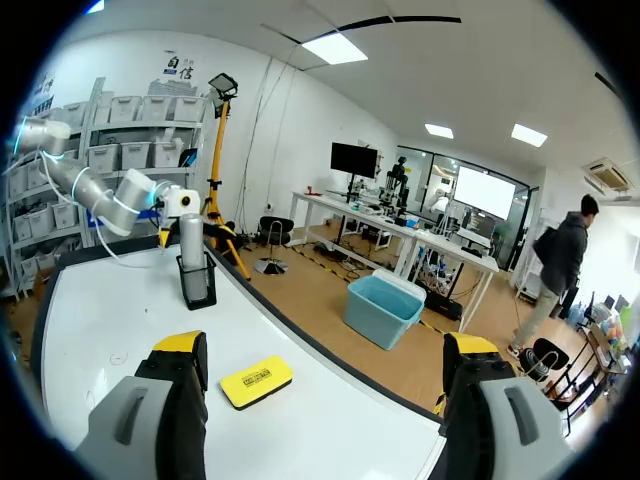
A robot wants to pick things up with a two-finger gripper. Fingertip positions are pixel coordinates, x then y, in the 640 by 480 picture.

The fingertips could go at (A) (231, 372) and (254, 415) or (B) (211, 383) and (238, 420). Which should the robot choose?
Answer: A

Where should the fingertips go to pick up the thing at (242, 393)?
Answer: [[254, 362], [273, 405]]

